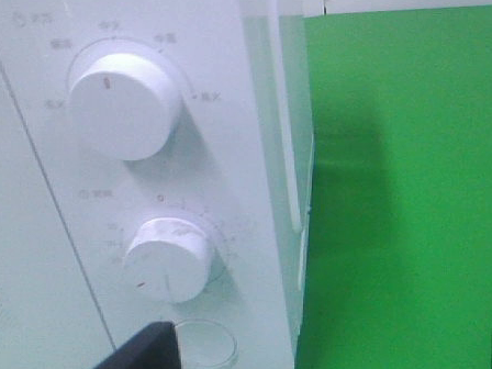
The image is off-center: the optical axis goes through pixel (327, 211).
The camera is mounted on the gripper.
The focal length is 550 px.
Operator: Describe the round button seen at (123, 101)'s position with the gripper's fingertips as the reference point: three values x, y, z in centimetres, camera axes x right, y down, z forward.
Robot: (-7.3, -7.1, 7.7)
